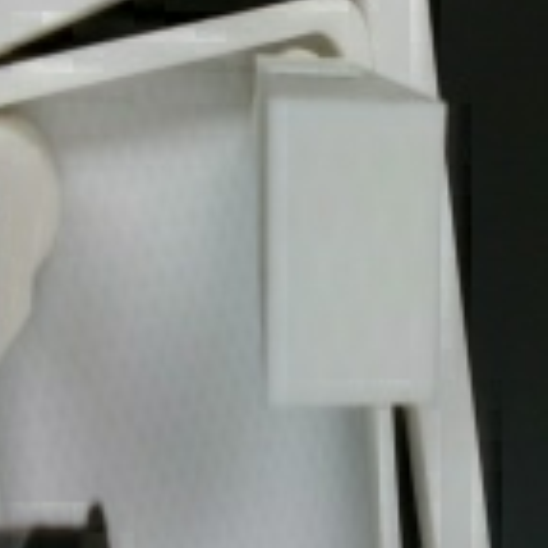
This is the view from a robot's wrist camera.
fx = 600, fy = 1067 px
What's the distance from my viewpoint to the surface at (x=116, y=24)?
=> 215 millimetres
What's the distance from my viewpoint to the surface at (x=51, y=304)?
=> 231 millimetres
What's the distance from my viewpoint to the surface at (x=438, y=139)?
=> 103 millimetres
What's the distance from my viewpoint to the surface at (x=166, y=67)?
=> 222 millimetres
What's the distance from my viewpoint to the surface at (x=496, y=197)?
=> 236 millimetres
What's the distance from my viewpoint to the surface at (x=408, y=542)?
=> 240 millimetres
